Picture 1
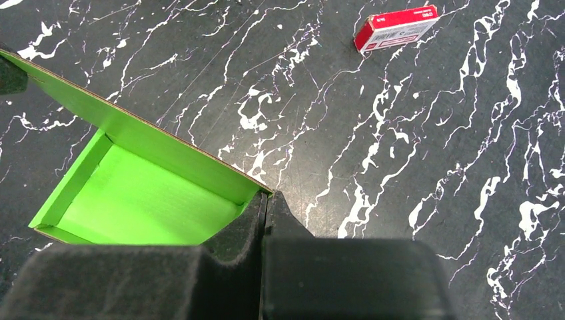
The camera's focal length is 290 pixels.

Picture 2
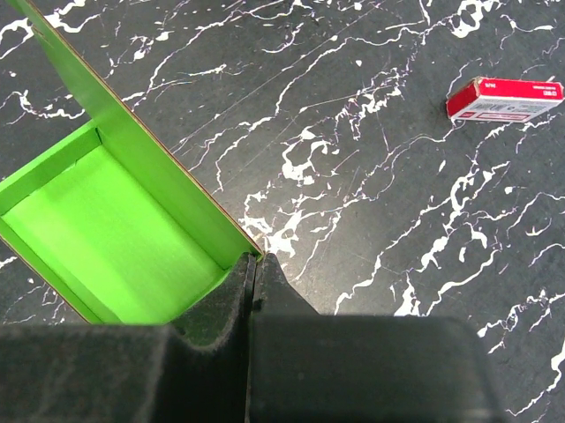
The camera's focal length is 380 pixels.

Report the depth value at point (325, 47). 29.4 centimetres
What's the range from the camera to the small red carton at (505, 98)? 27.2 centimetres
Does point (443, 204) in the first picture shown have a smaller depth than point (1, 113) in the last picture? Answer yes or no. no
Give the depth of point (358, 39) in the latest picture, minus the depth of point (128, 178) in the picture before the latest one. 6.0 centimetres
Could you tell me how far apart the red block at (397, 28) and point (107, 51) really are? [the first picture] 26.3 centimetres
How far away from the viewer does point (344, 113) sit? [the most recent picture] 28.8 centimetres
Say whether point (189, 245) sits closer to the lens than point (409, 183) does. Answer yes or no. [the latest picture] yes
